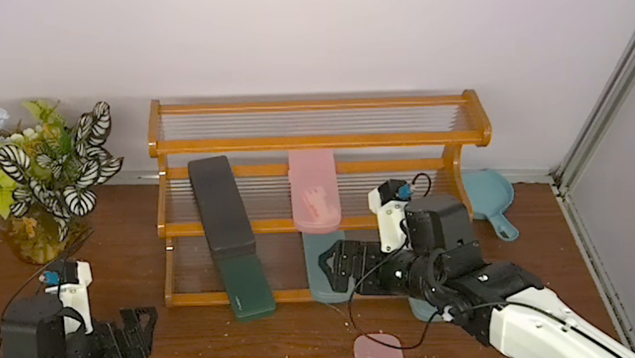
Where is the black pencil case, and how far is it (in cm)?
(229, 230), 94.2 cm
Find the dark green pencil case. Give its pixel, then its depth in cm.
(250, 291), 103.0 cm
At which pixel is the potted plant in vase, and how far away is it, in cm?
(31, 179), 88.0 cm
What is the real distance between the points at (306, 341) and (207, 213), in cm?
26.8
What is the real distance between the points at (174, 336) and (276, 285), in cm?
19.5
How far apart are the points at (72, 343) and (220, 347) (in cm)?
32.4
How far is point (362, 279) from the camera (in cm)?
75.9
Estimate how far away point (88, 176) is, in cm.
92.3
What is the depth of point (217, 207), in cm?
96.5
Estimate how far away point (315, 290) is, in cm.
101.8
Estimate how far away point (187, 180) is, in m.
1.01
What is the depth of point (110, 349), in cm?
73.9
